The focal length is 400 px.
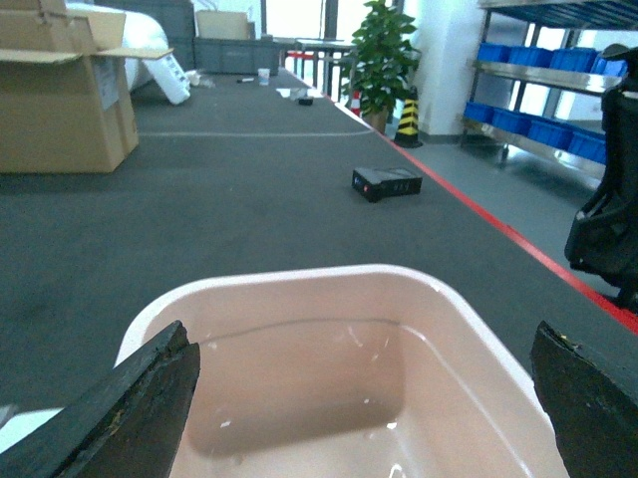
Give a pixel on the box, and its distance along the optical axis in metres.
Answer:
(300,378), 0.344 metres

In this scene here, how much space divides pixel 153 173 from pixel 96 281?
0.447 metres

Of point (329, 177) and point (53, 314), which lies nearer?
point (53, 314)

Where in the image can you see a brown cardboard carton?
[65, 100]

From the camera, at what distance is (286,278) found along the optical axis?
304 mm

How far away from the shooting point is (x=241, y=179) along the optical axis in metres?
0.932

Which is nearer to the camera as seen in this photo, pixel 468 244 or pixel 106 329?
pixel 106 329

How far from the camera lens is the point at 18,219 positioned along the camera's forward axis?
0.700 metres

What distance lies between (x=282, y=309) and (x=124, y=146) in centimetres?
88.9

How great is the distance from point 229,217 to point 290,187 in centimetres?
19.5

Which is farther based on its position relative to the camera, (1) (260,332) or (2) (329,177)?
(2) (329,177)

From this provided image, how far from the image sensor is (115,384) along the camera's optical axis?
0.243ft

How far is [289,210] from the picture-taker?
797 mm

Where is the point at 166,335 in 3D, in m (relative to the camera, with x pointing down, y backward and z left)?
(0.019, -0.091, 0.036)

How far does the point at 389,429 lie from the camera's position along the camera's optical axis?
0.360 m

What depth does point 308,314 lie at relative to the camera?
0.321 metres

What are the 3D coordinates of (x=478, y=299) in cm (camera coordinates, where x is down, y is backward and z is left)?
(7.0, -56.9, -21.3)

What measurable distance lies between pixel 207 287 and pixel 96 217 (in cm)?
55.2

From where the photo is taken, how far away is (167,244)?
2.150 ft
